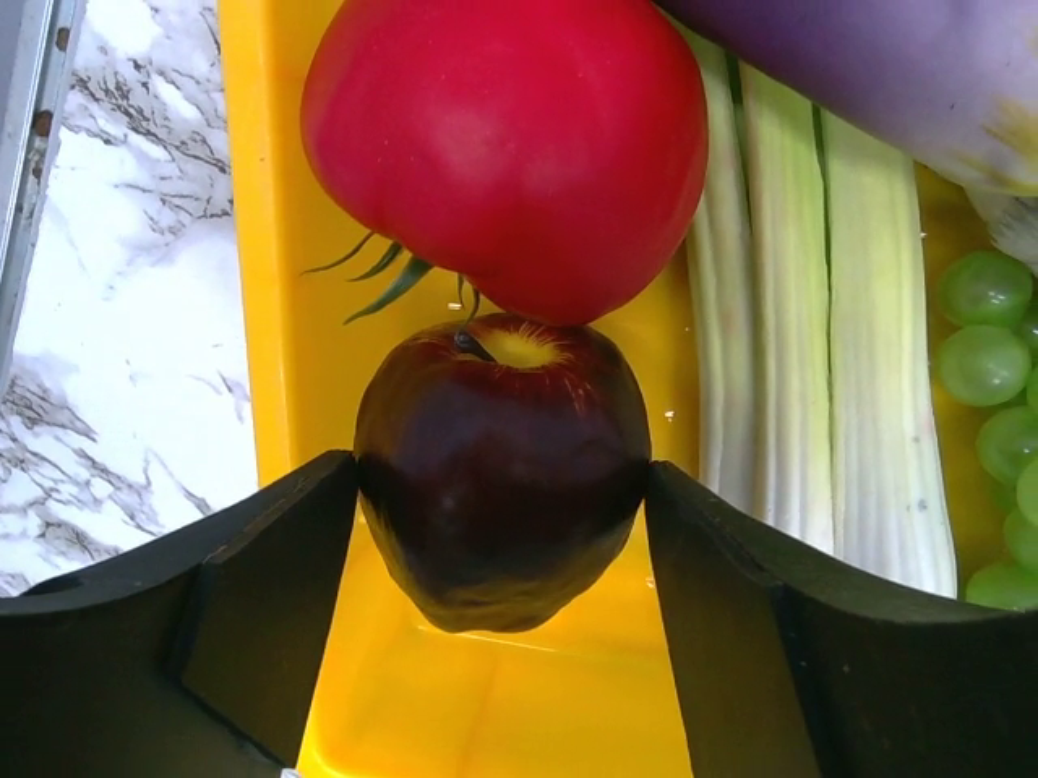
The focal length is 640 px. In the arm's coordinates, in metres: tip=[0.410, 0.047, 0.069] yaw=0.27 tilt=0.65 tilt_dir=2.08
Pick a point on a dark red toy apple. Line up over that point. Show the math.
Dark red toy apple: pixel (503, 449)
Where the gripper would land: (496, 476)
Error right in the picture ~ 0.007 m
Error up in the picture ~ 0.015 m
Picture right, in the arm's axes = (cos(yaw), sin(yaw)) = (cos(0.27), sin(0.27)) = (0.964, 0.267)
Picture up, in the arm's axes = (-sin(yaw), cos(yaw)) = (-0.267, 0.964)
Move = error right * picture right + error up * picture up = 0.007 * (0.964, 0.267) + 0.015 * (-0.267, 0.964) = (0.003, 0.016) m
Target = tip + move = (0.410, 0.047) + (0.003, 0.016) = (0.413, 0.063) m
Distance to move = sqrt(0.003**2 + 0.016**2) = 0.016 m
Lined up to begin with (within 0.02 m)? 0.016 < 0.02, so yes
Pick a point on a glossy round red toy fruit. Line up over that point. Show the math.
Glossy round red toy fruit: pixel (521, 141)
Where the gripper would land: (496, 476)
Error right in the picture ~ 0.012 m
Error up in the picture ~ 0.069 m
Picture right, in the arm's axes = (cos(yaw), sin(yaw)) = (cos(0.27), sin(0.27)) = (0.964, 0.267)
Picture up, in the arm's axes = (-sin(yaw), cos(yaw)) = (-0.267, 0.964)
Move = error right * picture right + error up * picture up = 0.012 * (0.964, 0.267) + 0.069 * (-0.267, 0.964) = (-0.007, 0.070) m
Target = tip + move = (0.410, 0.047) + (-0.007, 0.070) = (0.403, 0.117) m
Distance to move = sqrt((-0.007)**2 + 0.070**2) = 0.070 m
Lined up to begin with (within 0.02 m)? 0.070 >= 0.02, so no
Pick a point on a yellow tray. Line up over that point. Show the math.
Yellow tray: pixel (571, 697)
Where the gripper would land: (496, 476)
Error right in the picture ~ 0.016 m
Error up in the picture ~ -0.086 m
Picture right, in the arm's axes = (cos(yaw), sin(yaw)) = (cos(0.27), sin(0.27)) = (0.964, 0.267)
Picture up, in the arm's axes = (-sin(yaw), cos(yaw)) = (-0.267, 0.964)
Move = error right * picture right + error up * picture up = 0.016 * (0.964, 0.267) + (-0.086) * (-0.267, 0.964) = (0.038, -0.079) m
Target = tip + move = (0.410, 0.047) + (0.038, -0.079) = (0.448, -0.032) m
Distance to move = sqrt(0.038**2 + (-0.079)**2) = 0.088 m
Lined up to begin with (within 0.02 m)? 0.088 >= 0.02, so no
